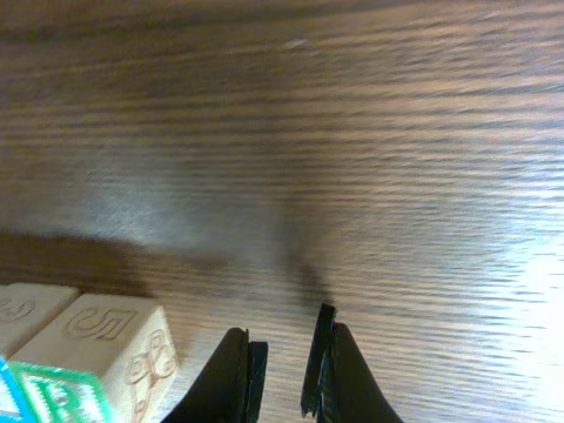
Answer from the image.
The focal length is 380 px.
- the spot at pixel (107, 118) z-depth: 95 millimeters
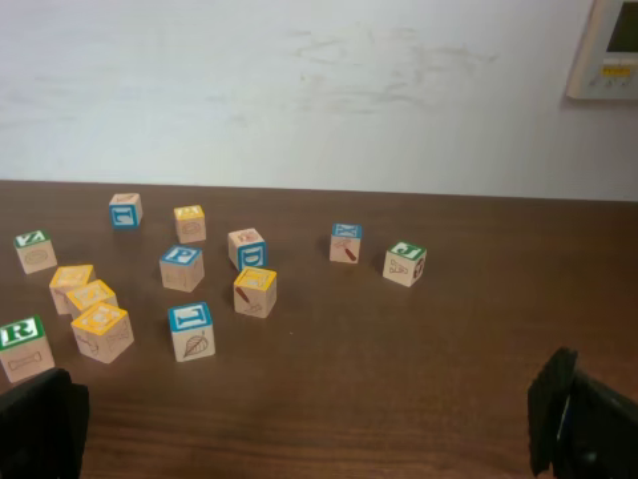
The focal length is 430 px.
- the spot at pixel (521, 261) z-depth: 490 millimeters
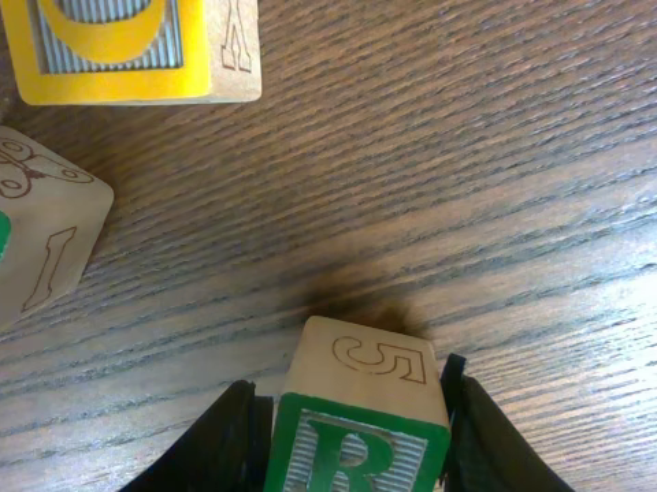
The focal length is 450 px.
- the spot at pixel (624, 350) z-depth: 101 millimeters
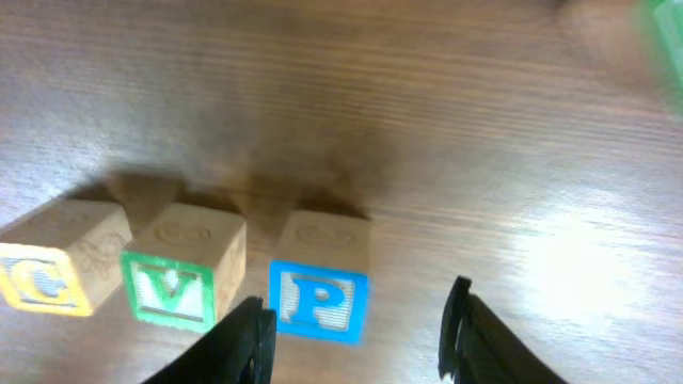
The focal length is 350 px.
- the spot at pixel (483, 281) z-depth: 129 millimeters
